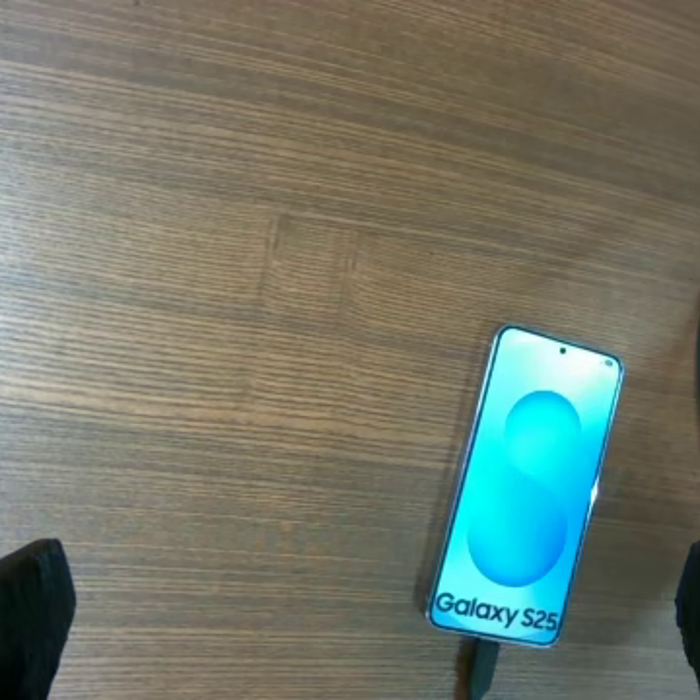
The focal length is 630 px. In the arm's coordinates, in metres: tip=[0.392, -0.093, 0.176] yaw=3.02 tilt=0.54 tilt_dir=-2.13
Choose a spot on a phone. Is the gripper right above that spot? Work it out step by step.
Phone: pixel (529, 473)
Where the gripper would land: (272, 439)
Offset right in the image ≈ 0.121 m
Offset up in the image ≈ -0.017 m
Image right, in the arm's axes = (cos(yaw), sin(yaw)) = (cos(3.02), sin(3.02)) = (-0.993, 0.121)
Image up, in the arm's axes = (-sin(yaw), cos(yaw)) = (-0.121, -0.993)
Move = offset right × image right + offset up × image up = 0.121 × (-0.993, 0.121) + (-0.017) × (-0.121, -0.993) = (-0.118, 0.032) m
Target = tip + move = (0.392, -0.093) + (-0.118, 0.032) = (0.274, -0.061) m
Distance to move = √((-0.118)² + 0.032²) = 0.122 m
Lined up (within 0.02 m)? 0.122 ≥ 0.02, so no
